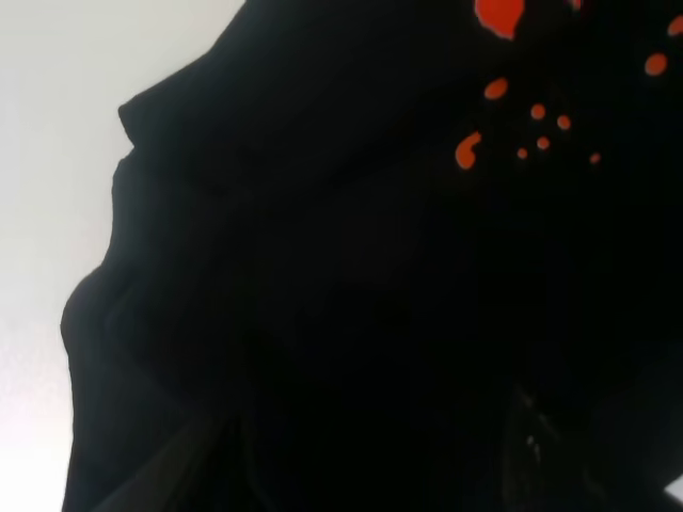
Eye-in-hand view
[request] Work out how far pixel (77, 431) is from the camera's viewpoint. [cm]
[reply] About 19.9 cm
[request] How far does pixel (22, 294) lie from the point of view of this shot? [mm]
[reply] About 202 mm
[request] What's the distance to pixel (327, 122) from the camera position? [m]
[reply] About 0.178 m
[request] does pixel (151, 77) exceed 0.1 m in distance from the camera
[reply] Yes
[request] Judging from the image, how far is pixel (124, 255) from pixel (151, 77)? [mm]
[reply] About 53 mm
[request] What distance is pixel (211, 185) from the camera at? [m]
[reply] About 0.188 m
